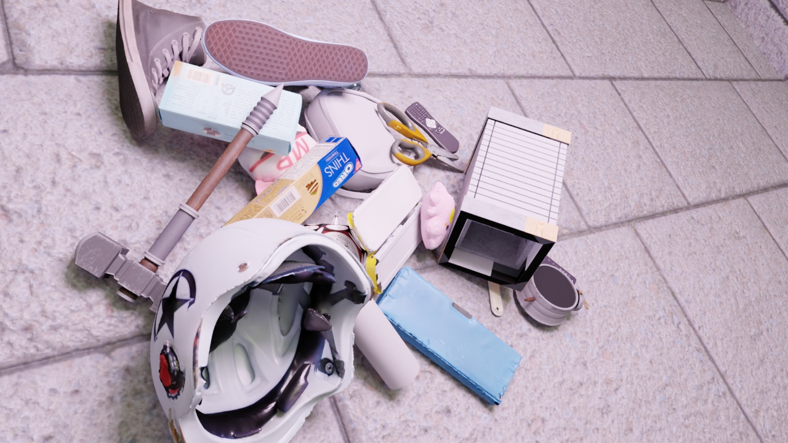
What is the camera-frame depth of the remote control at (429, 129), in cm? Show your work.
Edge pixels: (409, 105), (457, 151)
Physical size across the line of sight ≈ 12.5 cm
Size in the image = √((457 - 409)² + (151 - 105)²) = 66 px
Focal length ≈ 560 px
Depth = focal length · physical size / size in the image = 560 · 12.5 / 66 = 106.1 cm
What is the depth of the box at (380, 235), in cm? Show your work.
Edge pixels: (385, 179), (384, 288)
Physical size across the line of sight ≈ 16.0 cm
Size in the image = √((385 - 384)² + (288 - 179)²) = 109 px
Depth = focal length · physical size / size in the image = 560 · 16.0 / 109 = 82.2 cm
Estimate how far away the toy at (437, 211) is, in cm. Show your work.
Edge pixels: (444, 185), (426, 248)
Physical size across the line of sight ≈ 10.2 cm
Size in the image = √((444 - 426)² + (248 - 185)²) = 66 px
Depth = focal length · physical size / size in the image = 560 · 10.2 / 66 = 86.5 cm
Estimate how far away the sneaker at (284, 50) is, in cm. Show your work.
Edge pixels: (203, 36), (364, 78)
Physical size across the line of sight ≈ 24.9 cm
Size in the image = √((364 - 203)² + (78 - 36)²) = 166 px
Depth = focal length · physical size / size in the image = 560 · 24.9 / 166 = 84.0 cm
